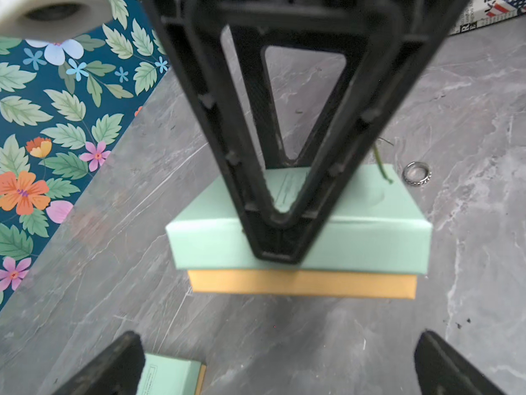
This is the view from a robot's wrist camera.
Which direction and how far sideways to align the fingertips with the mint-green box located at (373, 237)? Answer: right 2.5 centimeters
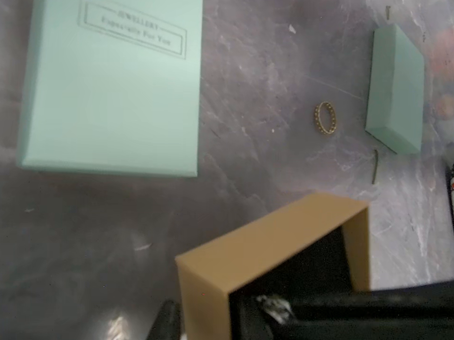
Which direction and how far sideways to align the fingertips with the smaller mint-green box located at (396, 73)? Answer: right 13.1 centimeters
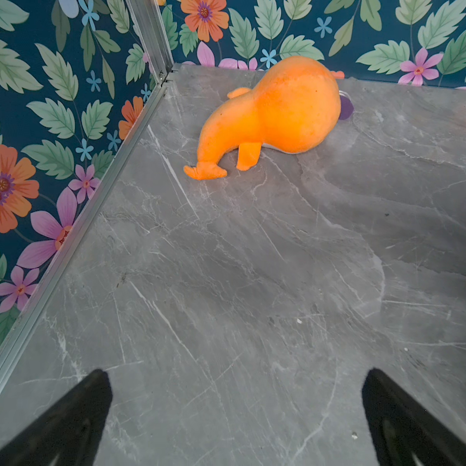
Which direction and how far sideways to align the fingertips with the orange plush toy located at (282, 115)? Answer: right 5.2 centimeters
